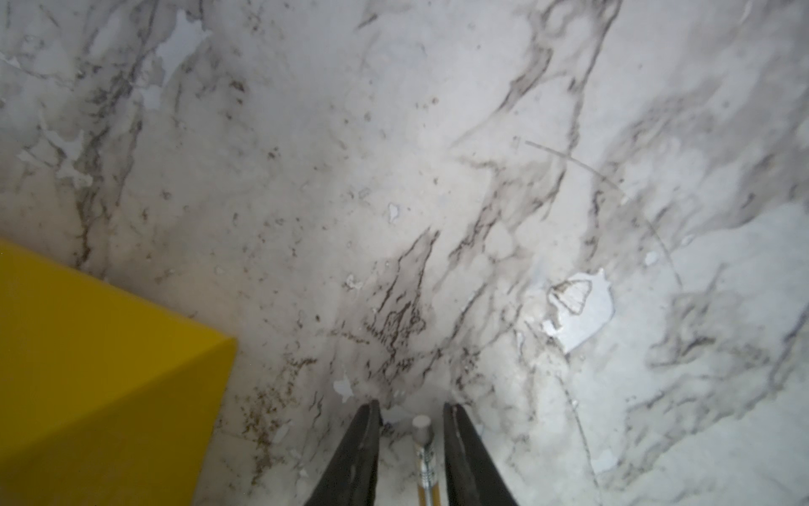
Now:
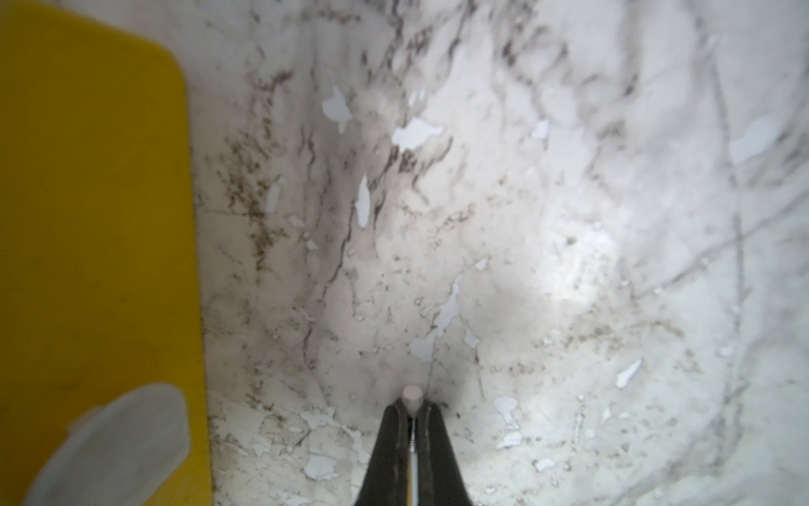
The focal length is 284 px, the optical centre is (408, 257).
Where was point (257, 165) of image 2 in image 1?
[271, 411]
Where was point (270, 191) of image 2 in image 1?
[276, 430]
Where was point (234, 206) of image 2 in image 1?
[244, 435]
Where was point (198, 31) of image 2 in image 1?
[252, 327]
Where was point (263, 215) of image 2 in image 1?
[266, 446]
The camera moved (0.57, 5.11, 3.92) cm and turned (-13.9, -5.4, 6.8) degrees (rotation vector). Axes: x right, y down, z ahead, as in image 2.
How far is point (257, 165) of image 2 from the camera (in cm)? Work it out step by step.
Match in image 1: (271, 411)
Lens distortion: small, but non-square pixels can throw off triangulation
Depth by eye ≈ 7.2 cm
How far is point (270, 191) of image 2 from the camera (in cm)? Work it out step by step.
Match in image 1: (276, 430)
Lens distortion: small, but non-square pixels can throw off triangulation
Depth by eye ≈ 7.4 cm
